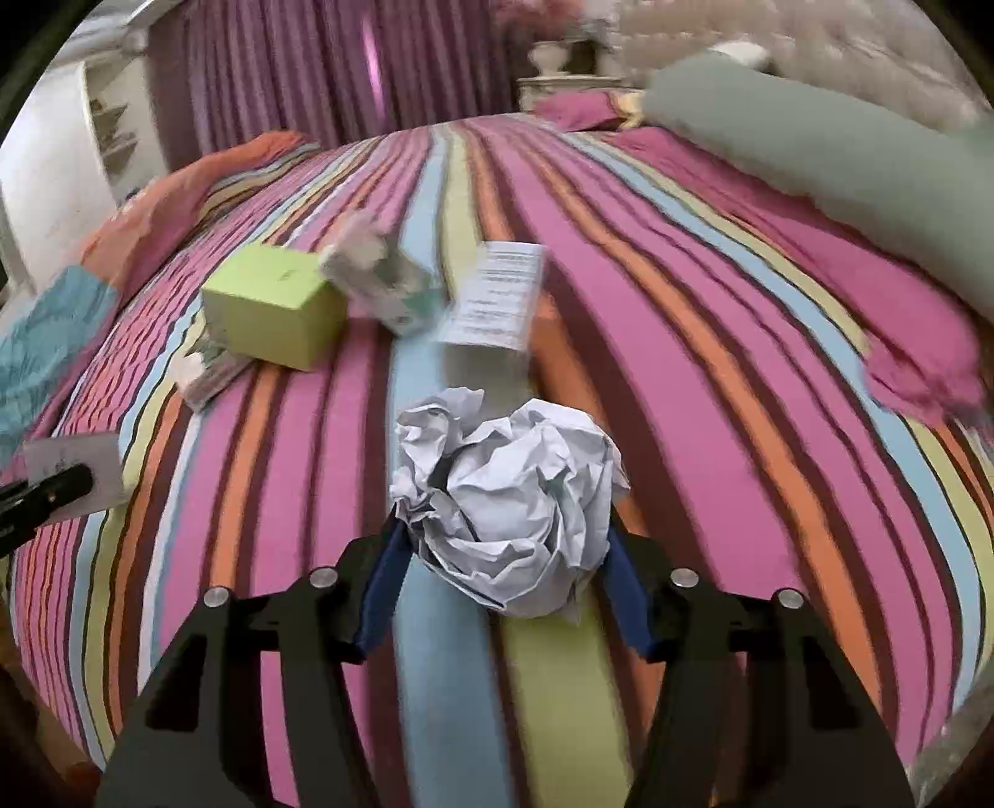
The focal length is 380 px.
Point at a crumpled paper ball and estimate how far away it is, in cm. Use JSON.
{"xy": [510, 497], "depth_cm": 8.8}
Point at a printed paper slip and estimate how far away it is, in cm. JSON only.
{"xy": [497, 295], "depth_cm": 15.1}
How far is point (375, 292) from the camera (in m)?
0.194
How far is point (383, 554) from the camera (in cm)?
8.8
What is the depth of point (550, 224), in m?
0.308
